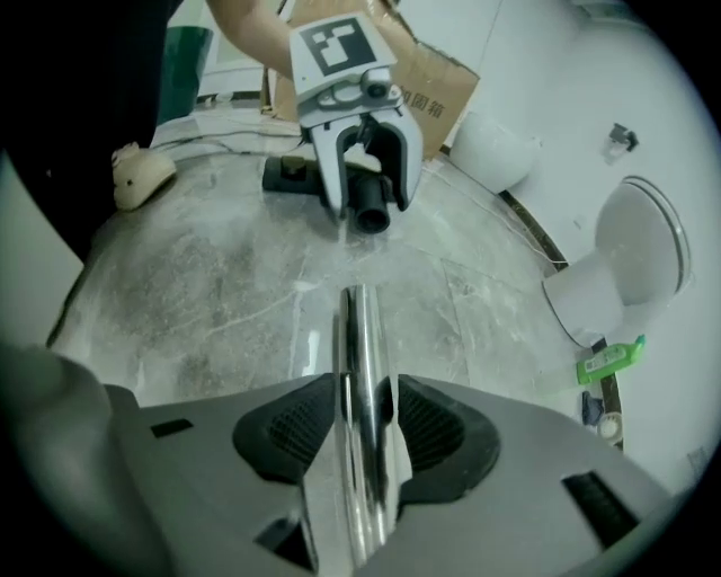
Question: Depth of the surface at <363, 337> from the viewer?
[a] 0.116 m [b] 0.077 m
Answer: a

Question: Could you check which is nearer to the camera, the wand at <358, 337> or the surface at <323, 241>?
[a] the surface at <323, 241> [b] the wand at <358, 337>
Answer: b

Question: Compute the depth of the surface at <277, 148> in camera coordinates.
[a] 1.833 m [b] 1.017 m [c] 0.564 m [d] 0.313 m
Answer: d

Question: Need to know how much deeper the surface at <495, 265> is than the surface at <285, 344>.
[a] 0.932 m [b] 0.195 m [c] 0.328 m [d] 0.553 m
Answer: b

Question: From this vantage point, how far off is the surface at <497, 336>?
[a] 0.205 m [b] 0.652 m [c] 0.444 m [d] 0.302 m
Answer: a

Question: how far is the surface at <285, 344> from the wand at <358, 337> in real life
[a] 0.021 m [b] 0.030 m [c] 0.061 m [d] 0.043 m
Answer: c

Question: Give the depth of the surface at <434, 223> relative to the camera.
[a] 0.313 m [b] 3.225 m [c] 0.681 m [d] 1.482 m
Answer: a

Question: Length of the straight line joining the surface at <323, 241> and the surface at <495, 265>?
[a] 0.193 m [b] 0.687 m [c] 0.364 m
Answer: c

